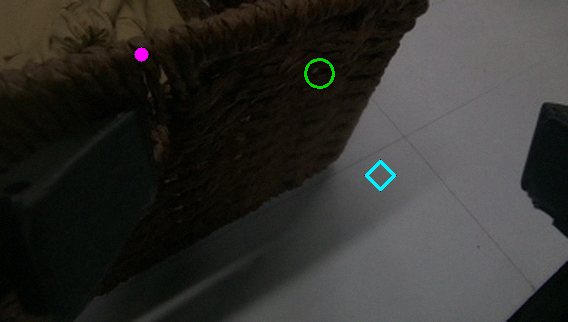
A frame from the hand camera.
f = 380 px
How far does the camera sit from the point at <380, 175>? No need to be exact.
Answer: around 210 millimetres
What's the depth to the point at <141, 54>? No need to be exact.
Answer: around 76 millimetres
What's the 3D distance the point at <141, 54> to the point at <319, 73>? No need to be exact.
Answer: around 61 millimetres
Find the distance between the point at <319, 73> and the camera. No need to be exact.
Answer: around 122 millimetres
